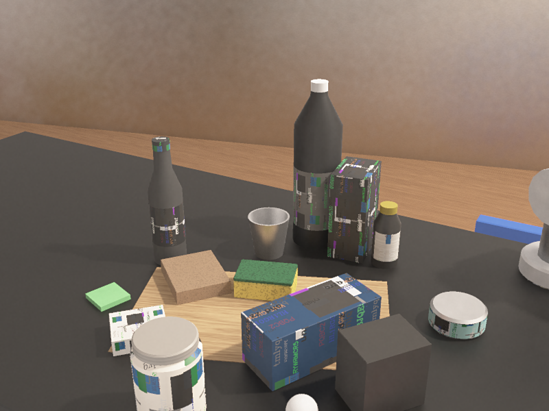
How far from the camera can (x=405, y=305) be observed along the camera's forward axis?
3.292ft

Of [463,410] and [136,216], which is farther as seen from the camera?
[136,216]

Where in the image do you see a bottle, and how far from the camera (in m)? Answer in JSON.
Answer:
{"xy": [386, 236], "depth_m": 1.079}

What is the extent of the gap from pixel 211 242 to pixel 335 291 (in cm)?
37.6

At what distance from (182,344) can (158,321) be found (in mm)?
57

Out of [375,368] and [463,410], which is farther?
[463,410]

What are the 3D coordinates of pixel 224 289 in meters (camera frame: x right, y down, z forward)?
(-0.082, 0.139, 1.026)

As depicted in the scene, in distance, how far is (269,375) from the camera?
816mm

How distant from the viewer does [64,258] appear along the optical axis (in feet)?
3.753

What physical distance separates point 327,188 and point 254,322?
0.375 meters

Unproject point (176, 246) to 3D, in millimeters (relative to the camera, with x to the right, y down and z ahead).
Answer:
(-175, 74, 1107)

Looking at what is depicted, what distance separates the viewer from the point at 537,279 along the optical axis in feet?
3.435

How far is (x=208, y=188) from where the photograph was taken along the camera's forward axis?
4.721 feet

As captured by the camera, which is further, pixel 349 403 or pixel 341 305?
pixel 341 305

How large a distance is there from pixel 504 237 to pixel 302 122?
5.032ft

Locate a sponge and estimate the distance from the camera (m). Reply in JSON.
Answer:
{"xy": [264, 279], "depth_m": 1.000}

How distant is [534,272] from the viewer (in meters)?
1.050

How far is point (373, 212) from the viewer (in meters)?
1.143

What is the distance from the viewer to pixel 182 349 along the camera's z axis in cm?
71.0

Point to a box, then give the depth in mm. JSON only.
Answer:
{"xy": [382, 365], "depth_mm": 738}
